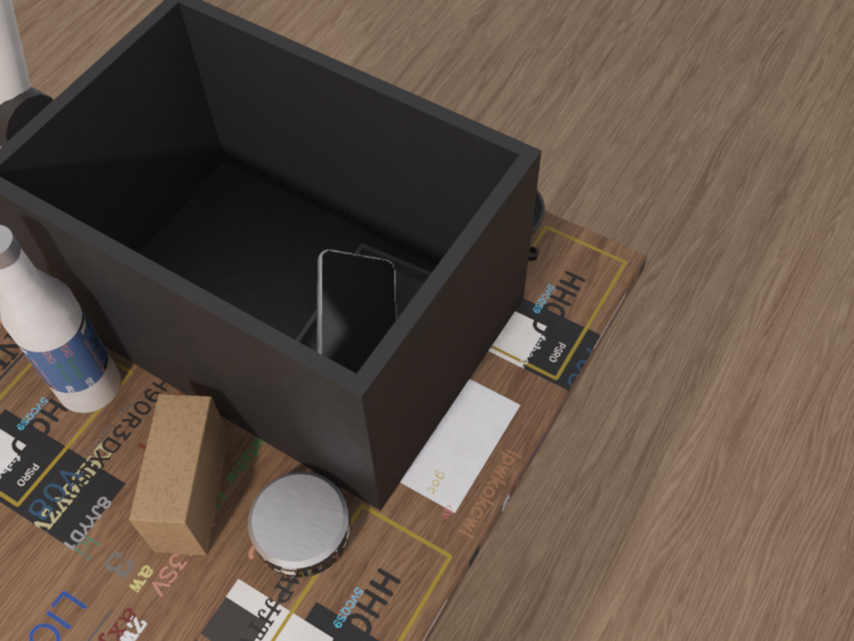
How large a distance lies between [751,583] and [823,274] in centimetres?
68.8

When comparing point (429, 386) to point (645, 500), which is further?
point (645, 500)

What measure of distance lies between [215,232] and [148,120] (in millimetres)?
142

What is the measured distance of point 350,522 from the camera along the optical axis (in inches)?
33.10

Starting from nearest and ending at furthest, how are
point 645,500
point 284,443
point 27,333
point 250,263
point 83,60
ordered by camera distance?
point 27,333 < point 284,443 < point 250,263 < point 645,500 < point 83,60

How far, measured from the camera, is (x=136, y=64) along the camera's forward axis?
34.19 inches

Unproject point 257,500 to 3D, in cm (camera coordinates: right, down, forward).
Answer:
(-14.4, 15.3, 82.3)

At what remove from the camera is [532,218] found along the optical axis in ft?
2.793

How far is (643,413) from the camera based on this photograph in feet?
5.995

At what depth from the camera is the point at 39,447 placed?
89.1cm

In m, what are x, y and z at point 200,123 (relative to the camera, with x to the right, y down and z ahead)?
(-0.232, -0.202, 0.993)

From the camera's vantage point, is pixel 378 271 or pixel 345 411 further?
pixel 378 271

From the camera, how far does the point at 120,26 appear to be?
95.00 inches

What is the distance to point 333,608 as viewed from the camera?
80.8 centimetres

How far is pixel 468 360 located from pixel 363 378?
0.226 metres

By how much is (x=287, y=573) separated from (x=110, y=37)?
1942 millimetres

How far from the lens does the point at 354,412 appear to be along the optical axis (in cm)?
69.7
